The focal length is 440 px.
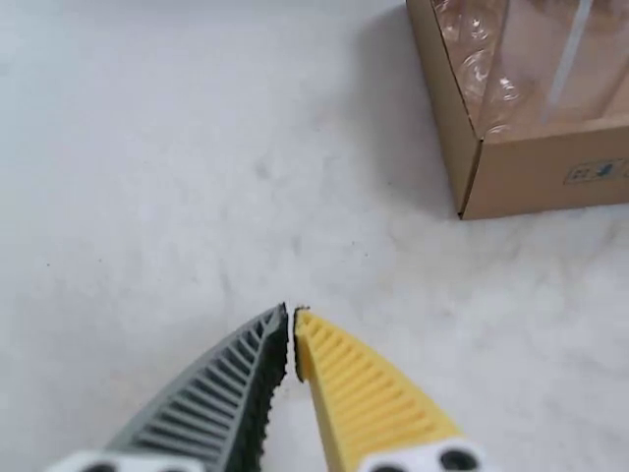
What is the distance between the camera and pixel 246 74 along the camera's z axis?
26.3 centimetres

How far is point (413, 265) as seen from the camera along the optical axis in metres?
0.190

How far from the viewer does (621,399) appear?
0.510 feet

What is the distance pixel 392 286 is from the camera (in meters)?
0.187

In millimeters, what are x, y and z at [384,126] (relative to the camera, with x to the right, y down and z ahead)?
(36, -57, 230)

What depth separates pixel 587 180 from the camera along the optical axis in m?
0.171

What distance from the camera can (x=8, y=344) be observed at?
198mm

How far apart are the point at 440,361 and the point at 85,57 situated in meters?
0.286

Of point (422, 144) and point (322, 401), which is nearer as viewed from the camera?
point (322, 401)

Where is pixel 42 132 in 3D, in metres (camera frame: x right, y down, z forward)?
(-0.161, -0.061, 0.262)

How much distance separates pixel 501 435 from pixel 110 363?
0.510ft

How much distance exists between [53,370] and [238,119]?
0.151 meters

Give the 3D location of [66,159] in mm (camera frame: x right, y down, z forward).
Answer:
(-140, -43, 249)

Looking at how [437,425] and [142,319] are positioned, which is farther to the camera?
[142,319]

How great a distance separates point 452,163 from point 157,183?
148mm

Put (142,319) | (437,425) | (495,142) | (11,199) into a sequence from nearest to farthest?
(437,425)
(495,142)
(142,319)
(11,199)

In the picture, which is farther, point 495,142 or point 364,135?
point 364,135

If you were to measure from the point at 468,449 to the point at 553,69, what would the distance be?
8.66 inches

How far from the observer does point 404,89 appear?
24.0 centimetres

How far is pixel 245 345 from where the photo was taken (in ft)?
0.364

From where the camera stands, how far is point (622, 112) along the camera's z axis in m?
0.212

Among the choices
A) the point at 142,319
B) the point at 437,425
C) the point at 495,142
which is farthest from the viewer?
the point at 142,319

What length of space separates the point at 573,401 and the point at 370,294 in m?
0.082
